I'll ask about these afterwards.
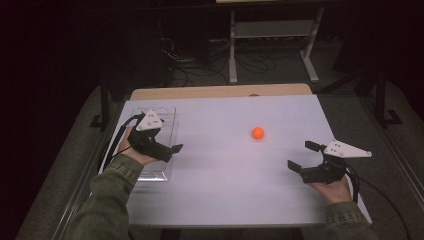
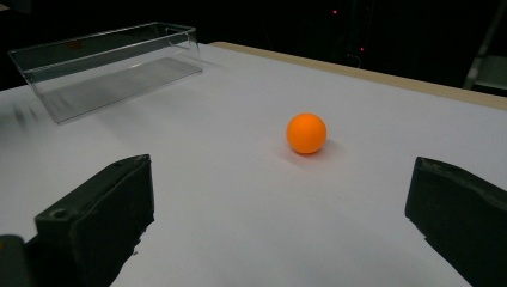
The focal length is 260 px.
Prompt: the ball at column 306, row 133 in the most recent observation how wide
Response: about 3.9 cm

